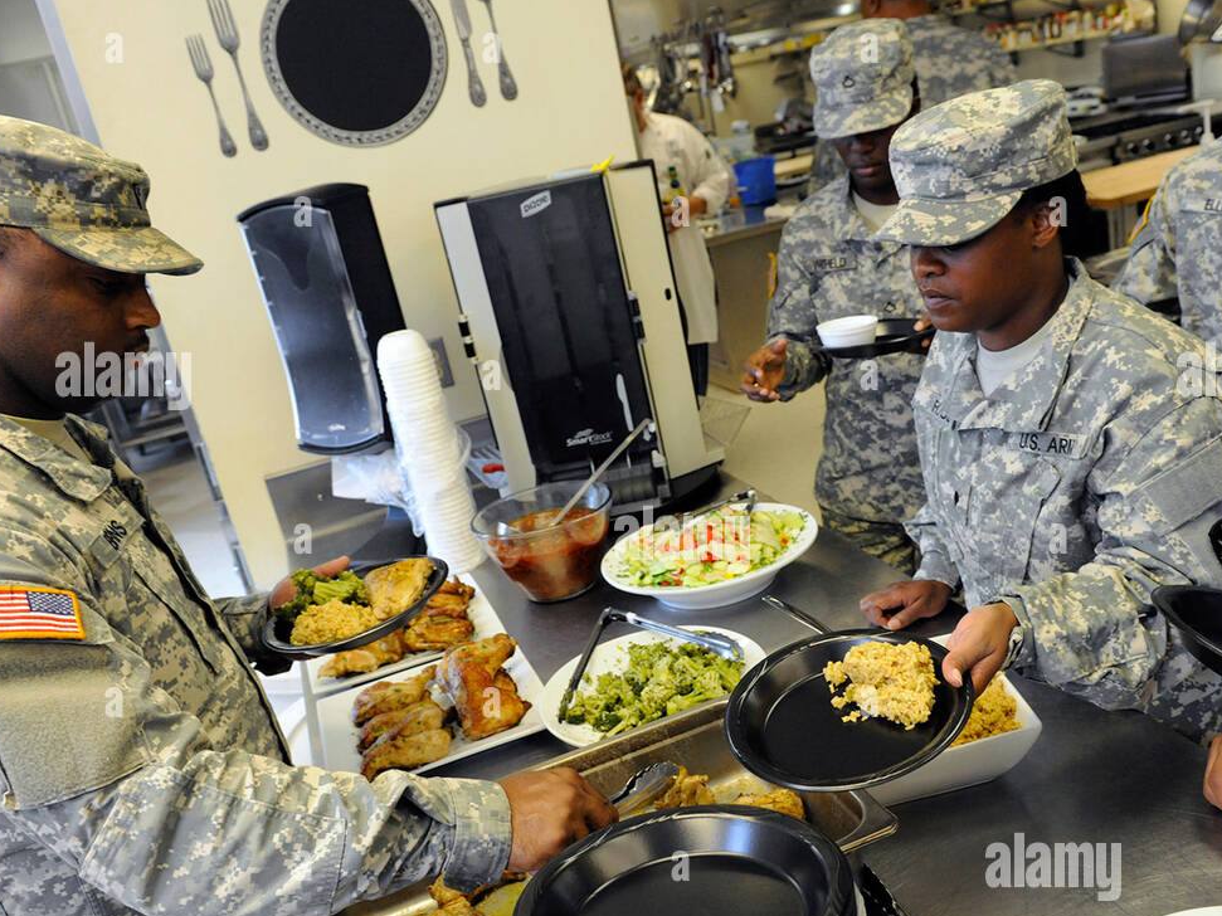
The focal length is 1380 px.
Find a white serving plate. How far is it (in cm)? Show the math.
Location: (616, 664)
Edge pixels: (540, 711), (730, 628)
Span in pixels = sqrt((730 - 540)^2 + (711 - 628)^2) = 207 px
True span ≈ 22.5 cm
Depth = focal length * true span / span in pixels = 1380 * 22.5 / 207 = 150.0 cm
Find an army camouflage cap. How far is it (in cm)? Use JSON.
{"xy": [37, 189], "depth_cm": 102.6}
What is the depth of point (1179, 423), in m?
1.259
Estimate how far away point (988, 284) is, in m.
1.328
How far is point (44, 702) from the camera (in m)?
0.937
